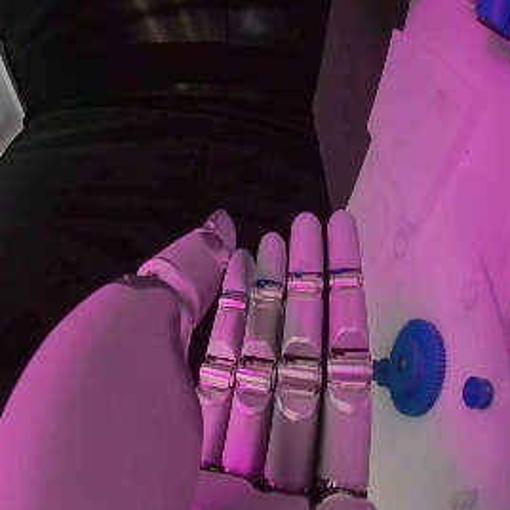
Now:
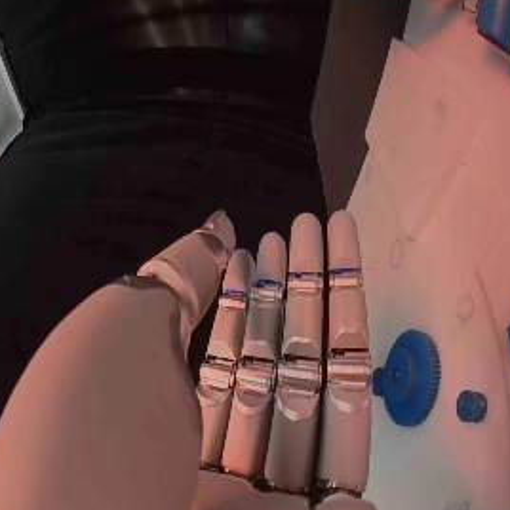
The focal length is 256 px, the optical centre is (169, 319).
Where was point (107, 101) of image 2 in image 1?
[108, 98]
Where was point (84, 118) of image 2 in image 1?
[85, 116]
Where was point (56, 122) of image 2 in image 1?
[56, 120]
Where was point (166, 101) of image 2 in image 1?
[167, 97]
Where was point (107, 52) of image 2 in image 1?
[107, 49]
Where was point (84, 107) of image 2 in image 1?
[85, 104]
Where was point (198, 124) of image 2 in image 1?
[200, 119]
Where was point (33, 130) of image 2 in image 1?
[34, 128]
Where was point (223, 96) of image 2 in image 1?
[224, 90]
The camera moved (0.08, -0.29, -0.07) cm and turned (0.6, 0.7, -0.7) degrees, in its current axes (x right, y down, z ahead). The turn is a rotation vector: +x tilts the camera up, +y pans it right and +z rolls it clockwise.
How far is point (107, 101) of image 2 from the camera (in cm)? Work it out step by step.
In image 1: (108, 98)
Lens distortion: too large to triangulate
Depth by eye ≈ 120.3 cm
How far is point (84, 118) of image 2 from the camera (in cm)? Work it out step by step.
In image 1: (85, 116)
Lens distortion: too large to triangulate
Depth by eye ≈ 117.7 cm
